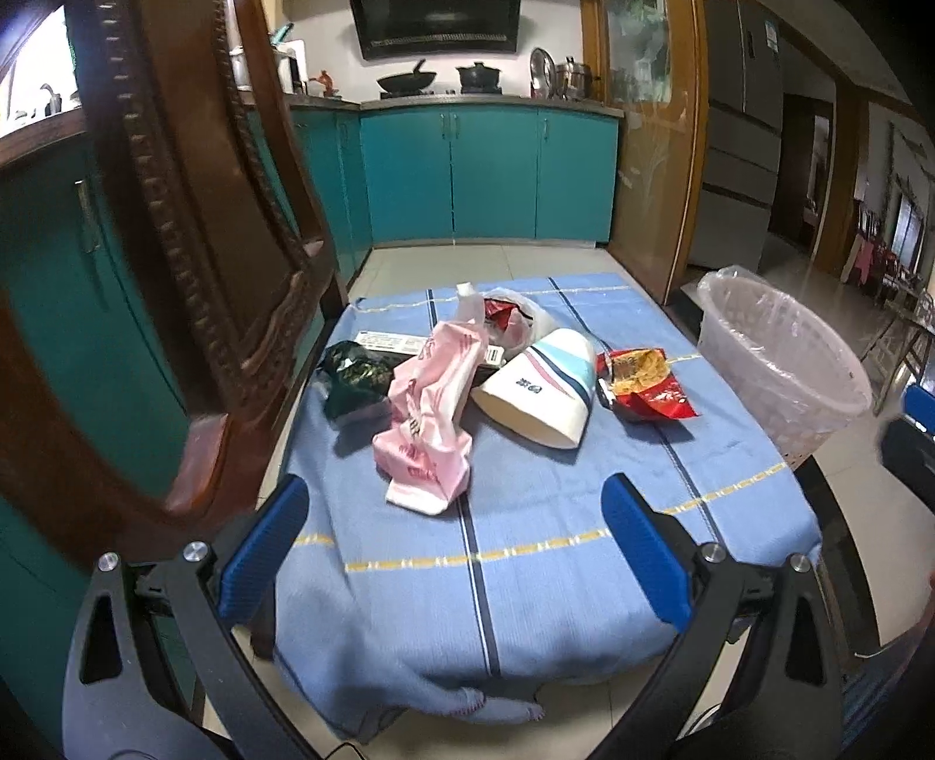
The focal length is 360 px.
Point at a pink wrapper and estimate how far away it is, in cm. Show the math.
Position in the image: (433, 415)
Opposite edges: (413, 510), (440, 322)
Span in pixels = √((440 - 413)² + (510 - 322)²) = 190 px
Actual span ≈ 12.5 cm
Distance = focal length · actual span / span in pixels = 360 · 12.5 / 190 = 23.7 cm
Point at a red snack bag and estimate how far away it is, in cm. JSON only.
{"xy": [643, 383], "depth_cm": 26.6}
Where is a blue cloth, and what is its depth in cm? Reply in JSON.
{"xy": [526, 527], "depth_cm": 21.0}
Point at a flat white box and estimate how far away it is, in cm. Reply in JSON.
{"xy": [386, 342], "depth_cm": 31.2}
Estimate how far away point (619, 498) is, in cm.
9.7
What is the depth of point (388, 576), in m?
0.188
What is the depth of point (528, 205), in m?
1.638
